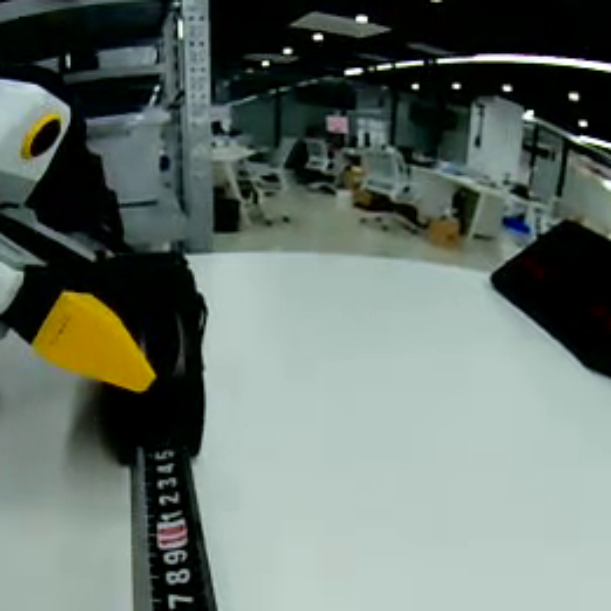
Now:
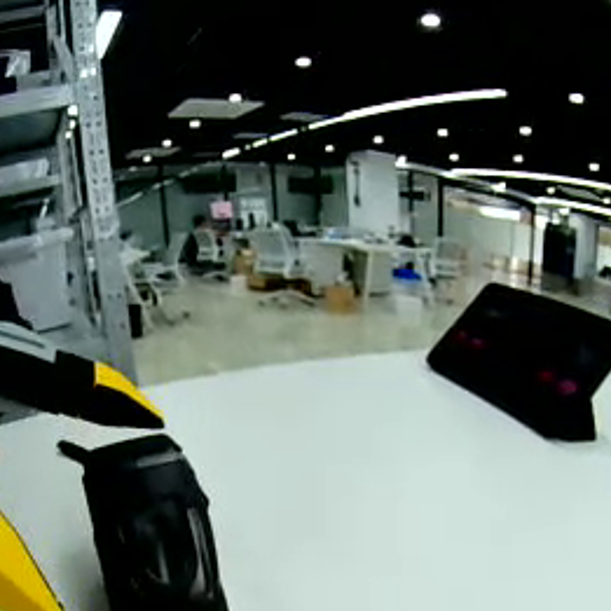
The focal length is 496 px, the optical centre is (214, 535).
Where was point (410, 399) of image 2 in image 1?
[467, 311]
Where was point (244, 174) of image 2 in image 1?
[365, 94]
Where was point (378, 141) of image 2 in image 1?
[507, 90]
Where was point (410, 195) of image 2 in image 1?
[534, 150]
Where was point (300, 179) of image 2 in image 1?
[423, 109]
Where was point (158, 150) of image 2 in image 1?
[277, 57]
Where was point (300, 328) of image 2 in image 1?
[398, 253]
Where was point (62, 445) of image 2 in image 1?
hidden
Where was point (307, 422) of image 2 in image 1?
[351, 303]
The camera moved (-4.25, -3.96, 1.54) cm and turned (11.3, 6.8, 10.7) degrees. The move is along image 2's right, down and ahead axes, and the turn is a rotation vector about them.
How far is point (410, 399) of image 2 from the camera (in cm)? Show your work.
Match in image 1: (467, 311)
Lens distortion: too large to triangulate
Depth by eye ≈ 45.4 cm
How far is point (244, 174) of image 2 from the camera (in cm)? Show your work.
Match in image 1: (365, 94)
Lens distortion: too large to triangulate
Depth by eye ≈ 460.5 cm
